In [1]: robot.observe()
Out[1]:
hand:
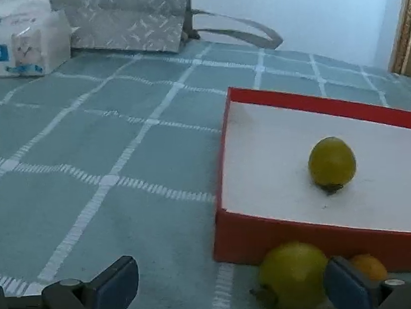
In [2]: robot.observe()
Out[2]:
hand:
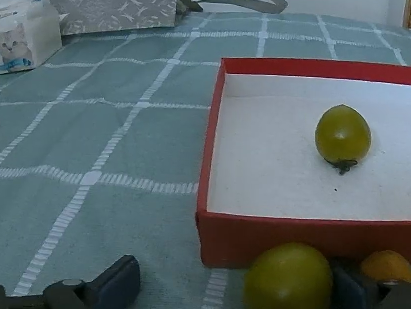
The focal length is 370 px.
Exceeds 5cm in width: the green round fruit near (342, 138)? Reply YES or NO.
NO
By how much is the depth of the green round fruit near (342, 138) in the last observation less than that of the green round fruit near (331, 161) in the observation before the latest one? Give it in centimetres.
4.1cm
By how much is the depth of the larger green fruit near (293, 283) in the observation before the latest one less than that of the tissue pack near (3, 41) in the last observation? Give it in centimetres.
20.3cm
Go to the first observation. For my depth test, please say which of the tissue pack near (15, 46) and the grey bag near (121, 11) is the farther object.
the grey bag
